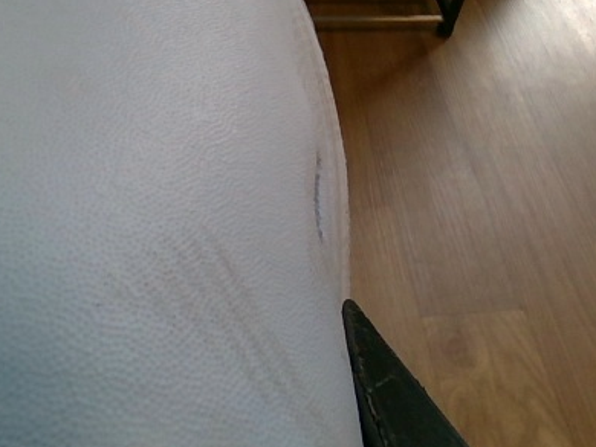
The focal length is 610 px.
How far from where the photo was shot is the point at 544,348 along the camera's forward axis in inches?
21.99

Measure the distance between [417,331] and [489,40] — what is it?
17.01 inches

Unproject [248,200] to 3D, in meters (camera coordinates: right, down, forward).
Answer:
(-0.005, -0.003, 0.066)

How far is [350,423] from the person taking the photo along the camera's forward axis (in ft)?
0.237

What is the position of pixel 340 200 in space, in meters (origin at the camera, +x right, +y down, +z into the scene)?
(0.006, -0.004, 0.093)

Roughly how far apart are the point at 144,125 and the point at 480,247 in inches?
22.99

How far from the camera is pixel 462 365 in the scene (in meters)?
0.543

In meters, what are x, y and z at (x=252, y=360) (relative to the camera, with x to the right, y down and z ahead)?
(-0.005, 0.014, 0.063)

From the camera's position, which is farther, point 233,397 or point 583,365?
point 583,365

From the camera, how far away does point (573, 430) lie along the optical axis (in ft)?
1.698

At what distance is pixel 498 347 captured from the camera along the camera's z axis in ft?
1.823

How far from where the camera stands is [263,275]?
66mm

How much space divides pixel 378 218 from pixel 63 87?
567 millimetres

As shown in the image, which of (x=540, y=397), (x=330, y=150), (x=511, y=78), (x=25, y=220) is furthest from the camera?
(x=511, y=78)

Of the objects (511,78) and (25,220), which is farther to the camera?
(511,78)

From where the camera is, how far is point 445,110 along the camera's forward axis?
27.96 inches

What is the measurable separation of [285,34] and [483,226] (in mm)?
570

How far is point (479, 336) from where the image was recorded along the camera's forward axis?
560mm

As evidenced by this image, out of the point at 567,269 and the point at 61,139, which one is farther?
the point at 567,269

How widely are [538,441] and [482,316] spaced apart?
0.113m

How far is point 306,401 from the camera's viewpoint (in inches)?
2.62

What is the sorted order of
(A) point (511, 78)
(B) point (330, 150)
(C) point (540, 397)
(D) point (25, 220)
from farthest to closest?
(A) point (511, 78)
(C) point (540, 397)
(B) point (330, 150)
(D) point (25, 220)

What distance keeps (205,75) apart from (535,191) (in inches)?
25.34
